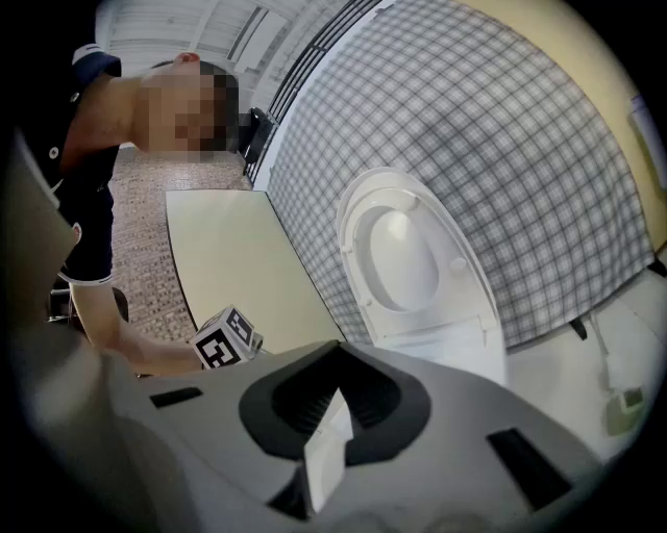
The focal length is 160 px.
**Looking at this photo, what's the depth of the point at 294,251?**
Depth: 1.298 meters.

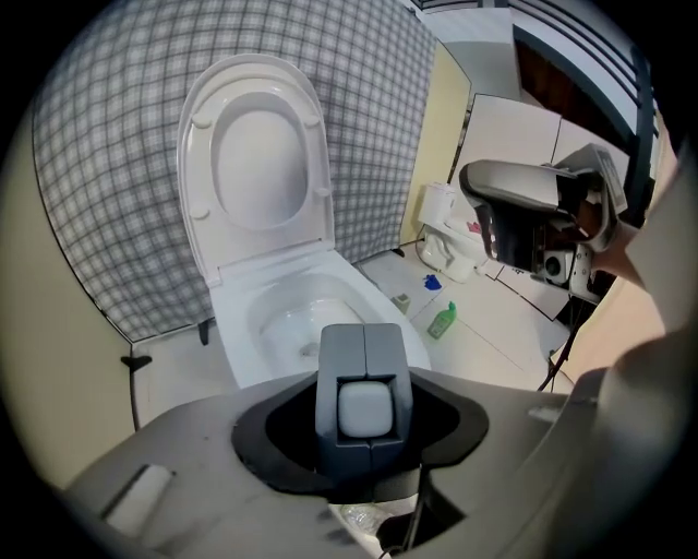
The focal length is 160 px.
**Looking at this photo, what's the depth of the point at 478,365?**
Depth: 0.684 meters.

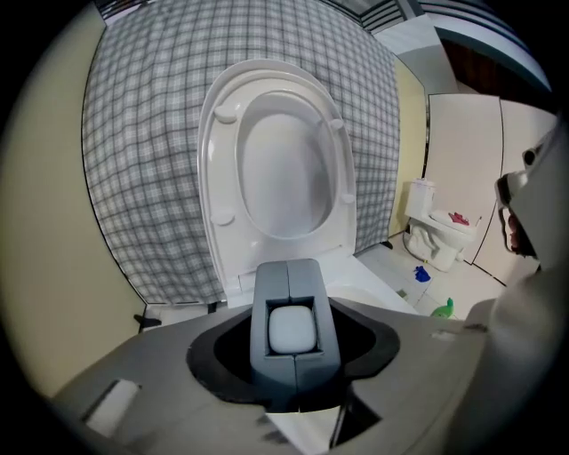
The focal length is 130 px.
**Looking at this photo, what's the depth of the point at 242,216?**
Depth: 0.239 meters.

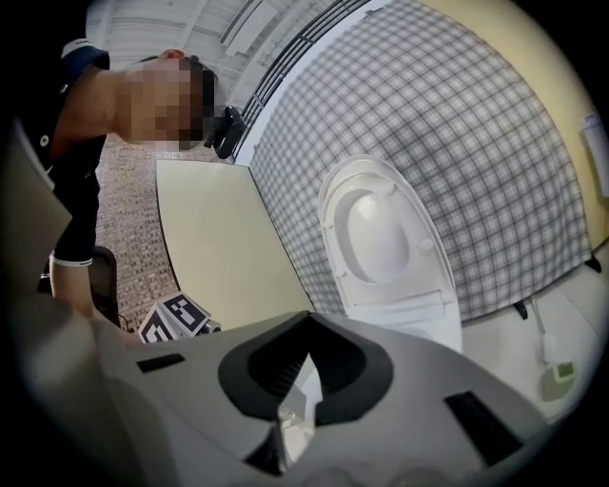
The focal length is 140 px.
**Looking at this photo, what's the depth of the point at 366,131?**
Depth: 0.531 meters.

